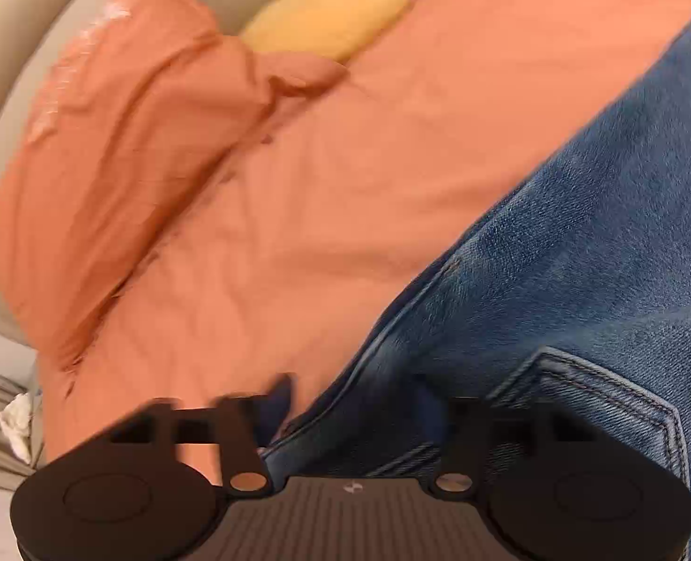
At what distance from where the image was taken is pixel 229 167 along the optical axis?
0.36m

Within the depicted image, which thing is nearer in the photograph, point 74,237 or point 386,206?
point 386,206

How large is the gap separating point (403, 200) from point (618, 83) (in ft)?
0.64

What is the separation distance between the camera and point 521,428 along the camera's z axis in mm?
77

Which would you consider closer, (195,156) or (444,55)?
(444,55)

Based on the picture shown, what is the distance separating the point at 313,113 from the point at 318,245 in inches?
6.48

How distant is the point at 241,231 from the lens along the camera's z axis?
308mm

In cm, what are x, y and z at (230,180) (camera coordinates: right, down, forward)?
(-12.5, -10.9, 35.8)

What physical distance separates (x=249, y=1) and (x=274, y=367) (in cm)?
55.5

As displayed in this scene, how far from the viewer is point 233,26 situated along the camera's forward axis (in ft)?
1.43

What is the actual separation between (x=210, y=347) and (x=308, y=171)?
16.9 cm

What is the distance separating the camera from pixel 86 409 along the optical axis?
389mm

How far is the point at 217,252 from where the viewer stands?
319mm

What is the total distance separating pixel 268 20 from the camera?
38.2 cm

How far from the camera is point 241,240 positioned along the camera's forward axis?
303mm

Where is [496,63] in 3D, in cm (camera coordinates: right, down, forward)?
(12.3, -18.1, 22.9)

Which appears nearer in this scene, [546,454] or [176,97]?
[546,454]

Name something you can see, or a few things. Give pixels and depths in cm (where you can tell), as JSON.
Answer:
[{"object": "orange bed sheet", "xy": [350, 170], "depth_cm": 26.1}, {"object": "back pocket", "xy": [599, 405]}, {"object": "yellow cushion", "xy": [322, 20], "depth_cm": 33.2}]
